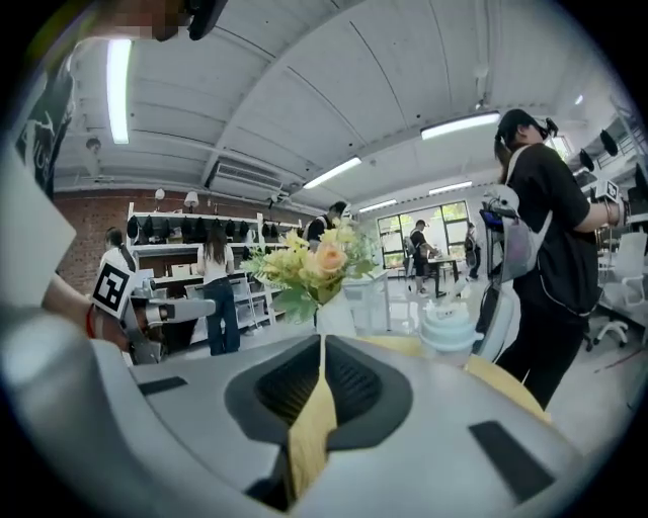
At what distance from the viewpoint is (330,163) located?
2.880 meters

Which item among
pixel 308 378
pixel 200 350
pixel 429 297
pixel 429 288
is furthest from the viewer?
pixel 429 288

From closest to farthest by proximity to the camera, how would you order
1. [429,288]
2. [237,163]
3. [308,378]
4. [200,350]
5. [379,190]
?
[308,378] → [200,350] → [237,163] → [429,288] → [379,190]

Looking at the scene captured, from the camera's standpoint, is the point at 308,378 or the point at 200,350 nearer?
the point at 308,378

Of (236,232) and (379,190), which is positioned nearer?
(236,232)

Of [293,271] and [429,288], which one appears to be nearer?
[293,271]

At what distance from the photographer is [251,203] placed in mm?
3257

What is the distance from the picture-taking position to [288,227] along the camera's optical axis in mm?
3220

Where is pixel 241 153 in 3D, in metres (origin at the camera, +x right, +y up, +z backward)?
(-1.447, 1.858, -2.115)

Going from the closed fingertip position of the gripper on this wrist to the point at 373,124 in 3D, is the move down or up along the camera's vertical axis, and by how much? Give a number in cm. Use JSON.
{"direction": "up", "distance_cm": 217.6}

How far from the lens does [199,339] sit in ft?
5.439

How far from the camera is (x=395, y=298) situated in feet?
10.588

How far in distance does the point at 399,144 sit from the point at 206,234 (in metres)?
3.436

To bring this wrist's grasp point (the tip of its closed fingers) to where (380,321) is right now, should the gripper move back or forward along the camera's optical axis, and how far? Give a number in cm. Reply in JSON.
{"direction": "forward", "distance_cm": 195.9}

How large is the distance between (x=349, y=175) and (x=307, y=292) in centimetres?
386.8

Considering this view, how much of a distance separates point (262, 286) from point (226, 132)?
2557 mm

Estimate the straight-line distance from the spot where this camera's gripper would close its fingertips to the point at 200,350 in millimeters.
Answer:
2574

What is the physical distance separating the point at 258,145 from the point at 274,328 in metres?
3.205

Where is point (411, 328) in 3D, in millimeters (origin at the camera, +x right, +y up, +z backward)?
(1184, -932, -1824)

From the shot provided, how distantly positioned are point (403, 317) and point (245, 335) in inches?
103.35

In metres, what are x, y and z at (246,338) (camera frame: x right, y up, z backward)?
(-1.265, -1.256, -2.134)

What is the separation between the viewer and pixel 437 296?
2.702m

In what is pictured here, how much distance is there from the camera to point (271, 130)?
1.783m

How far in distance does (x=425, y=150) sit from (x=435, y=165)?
0.820 m

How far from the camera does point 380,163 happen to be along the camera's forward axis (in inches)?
115.96

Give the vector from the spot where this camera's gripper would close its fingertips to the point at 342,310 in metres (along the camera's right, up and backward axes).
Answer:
(0.036, -0.029, -0.135)

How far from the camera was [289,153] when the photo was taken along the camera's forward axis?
2.398 metres
